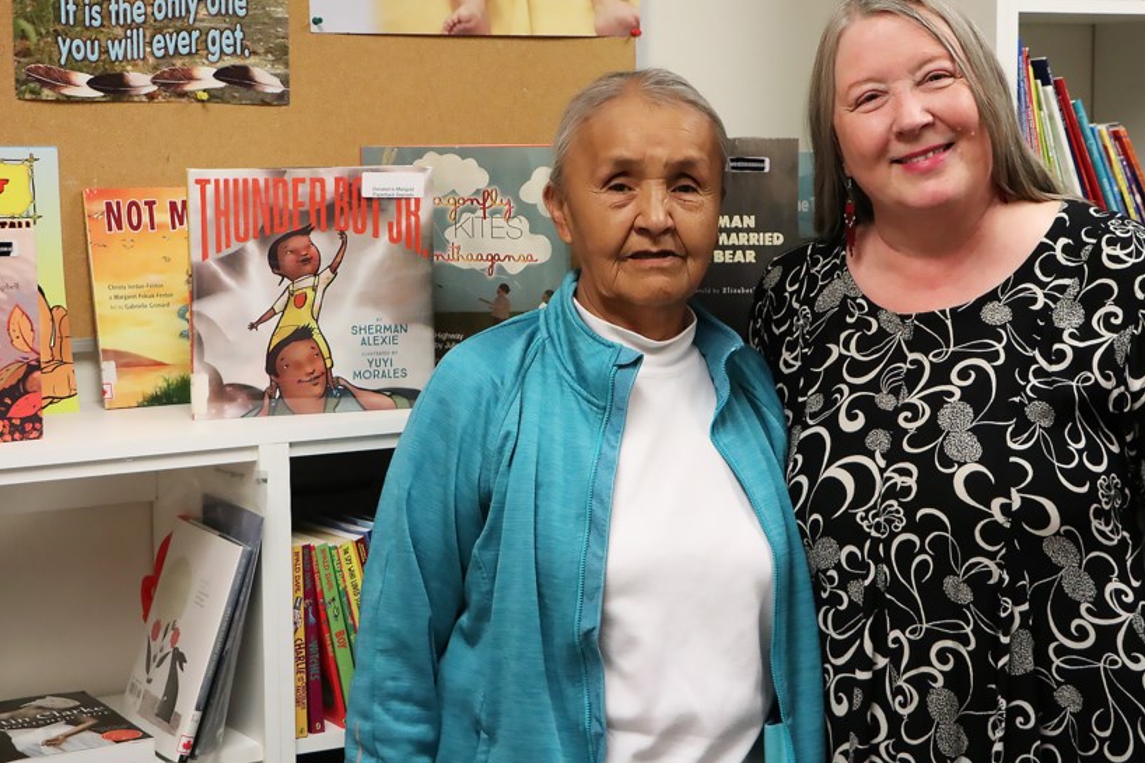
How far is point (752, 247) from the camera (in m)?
1.95
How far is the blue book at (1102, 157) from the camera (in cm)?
211.9
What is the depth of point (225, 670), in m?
1.65
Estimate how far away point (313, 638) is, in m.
1.74
